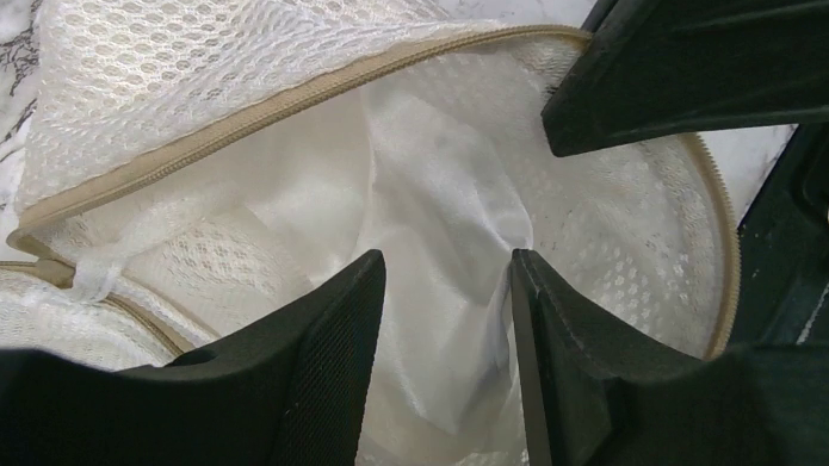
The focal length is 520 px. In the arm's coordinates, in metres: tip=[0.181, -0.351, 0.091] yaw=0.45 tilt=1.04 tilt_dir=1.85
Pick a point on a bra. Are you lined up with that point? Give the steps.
Bra: at (439, 165)
Where the gripper would land if lowered straight down: (446, 260)
Error right in the picture: about -0.004 m
Error up in the picture: about 0.025 m
Picture right, in the arm's axes = (cos(yaw), sin(yaw)) = (cos(0.45), sin(0.45)) = (0.900, 0.435)
Picture up, in the arm's axes = (-sin(yaw), cos(yaw)) = (-0.435, 0.900)
Move = error right * picture right + error up * picture up = -0.004 * (0.900, 0.435) + 0.025 * (-0.435, 0.900) = (-0.014, 0.021) m
Goal = tip + move = (0.181, -0.351) + (-0.014, 0.021) = (0.167, -0.330) m
Length of the move = sqrt((-0.014)^2 + 0.021^2) = 0.025 m
Lined up (within 0.02 m)? 0.025 >= 0.02, so no
